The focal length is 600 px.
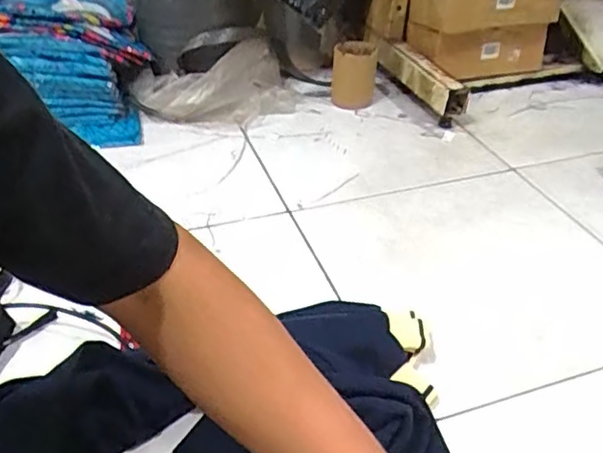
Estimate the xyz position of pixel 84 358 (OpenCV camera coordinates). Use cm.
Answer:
(-20.8, 12.7, 57.4)

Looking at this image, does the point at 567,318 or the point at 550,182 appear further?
the point at 550,182

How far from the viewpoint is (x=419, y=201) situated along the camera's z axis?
35.60 inches

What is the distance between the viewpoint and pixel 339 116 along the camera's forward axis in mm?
1157

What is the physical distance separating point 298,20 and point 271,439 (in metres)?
1.02

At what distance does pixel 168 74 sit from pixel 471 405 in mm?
813

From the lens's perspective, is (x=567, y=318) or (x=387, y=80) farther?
(x=387, y=80)

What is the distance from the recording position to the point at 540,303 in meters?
0.72

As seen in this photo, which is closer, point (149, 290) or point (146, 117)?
point (149, 290)

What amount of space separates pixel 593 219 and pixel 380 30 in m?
0.65

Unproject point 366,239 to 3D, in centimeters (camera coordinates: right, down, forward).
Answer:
(9.1, 1.8, 83.5)

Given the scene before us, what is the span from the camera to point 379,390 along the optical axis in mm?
540

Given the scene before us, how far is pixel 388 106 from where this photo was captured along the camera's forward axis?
3.890ft

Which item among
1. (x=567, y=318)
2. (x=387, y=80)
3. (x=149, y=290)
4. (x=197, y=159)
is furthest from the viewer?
(x=387, y=80)

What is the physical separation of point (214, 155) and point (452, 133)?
42.5cm

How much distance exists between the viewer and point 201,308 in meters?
0.36

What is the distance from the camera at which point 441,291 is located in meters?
0.76

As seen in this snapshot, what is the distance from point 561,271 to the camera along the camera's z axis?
76.6 centimetres

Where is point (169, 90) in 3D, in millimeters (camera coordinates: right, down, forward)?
(-233, -241, 1059)

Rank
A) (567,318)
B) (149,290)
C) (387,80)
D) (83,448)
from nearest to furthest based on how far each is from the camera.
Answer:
1. (149,290)
2. (83,448)
3. (567,318)
4. (387,80)

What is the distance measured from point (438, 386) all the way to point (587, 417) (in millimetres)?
149

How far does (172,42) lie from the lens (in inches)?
43.65

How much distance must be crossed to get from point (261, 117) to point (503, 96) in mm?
461
